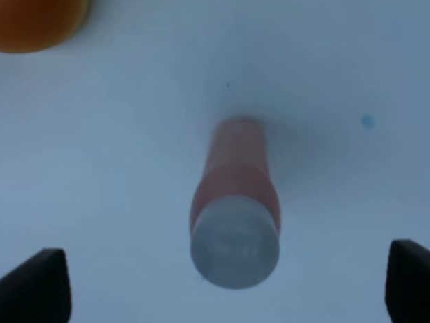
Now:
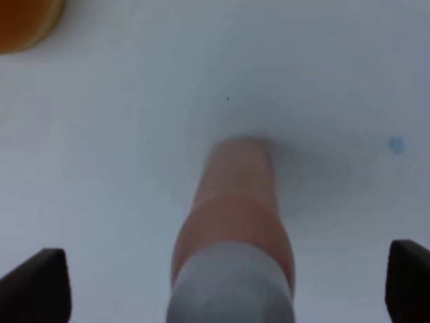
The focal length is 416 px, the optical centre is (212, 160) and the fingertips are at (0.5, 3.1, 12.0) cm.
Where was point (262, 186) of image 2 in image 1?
[256, 156]
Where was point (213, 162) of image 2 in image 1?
[217, 138]
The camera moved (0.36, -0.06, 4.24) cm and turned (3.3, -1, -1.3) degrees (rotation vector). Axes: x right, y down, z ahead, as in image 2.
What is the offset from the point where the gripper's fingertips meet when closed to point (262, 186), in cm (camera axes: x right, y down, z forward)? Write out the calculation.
In image 1: (256, 156)
Lens distortion: small
Corrected for the turn = (256, 156) rotated by (-3.3, 1, 1.3) degrees = (263, 181)
Shift in y = 181 - 186 = -5 px, too small to triangulate
Depth by eye ≈ 13.5 cm
Right of the camera = (x - centre x) * depth / focal length = (262 - 212) * 13.5 / 416 = 1.6 cm
Down from the camera = (y - centre y) * depth / focal length = (186 - 160) * 13.5 / 416 = 0.8 cm
From the fingertips = (right, down, depth) - fingertips = (1.6, 0.8, 13.5) - (0.5, 3.1, 12.0) = (1.1, -2.3, 1.5) cm
Would closing now pinch that exact spot? no
